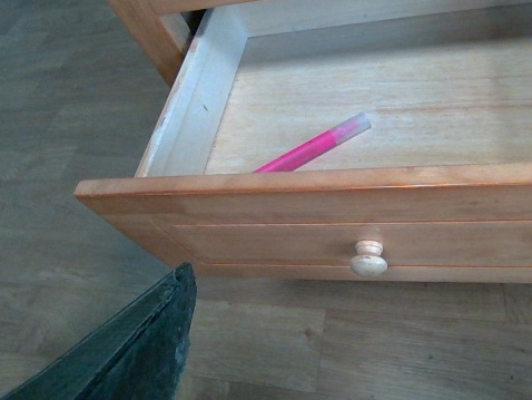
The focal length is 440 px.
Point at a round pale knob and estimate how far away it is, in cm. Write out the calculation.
Position in the image: (367, 264)
Endpoints: (368, 241), (368, 275)
Apparent span = 275 − 241 = 34 px
Real span ≈ 2.2 cm
Distance from the camera = focal length × real span / apparent span = 440 × 2.2 / 34 = 28.5 cm
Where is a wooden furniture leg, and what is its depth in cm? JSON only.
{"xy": [161, 36], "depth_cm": 40.5}
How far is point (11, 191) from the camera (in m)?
0.949
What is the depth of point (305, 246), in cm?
31.4
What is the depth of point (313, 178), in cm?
25.1
